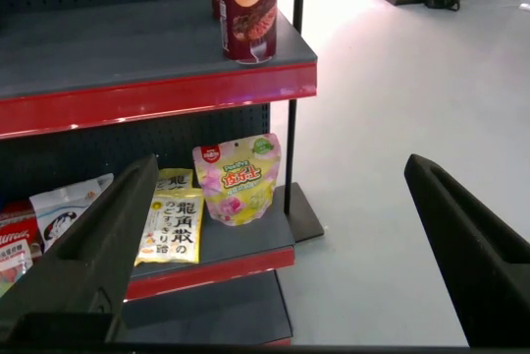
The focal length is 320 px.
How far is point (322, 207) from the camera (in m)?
1.39
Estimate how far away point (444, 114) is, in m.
1.86
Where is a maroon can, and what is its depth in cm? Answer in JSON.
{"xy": [248, 18], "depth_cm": 33.8}
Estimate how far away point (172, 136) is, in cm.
78.4
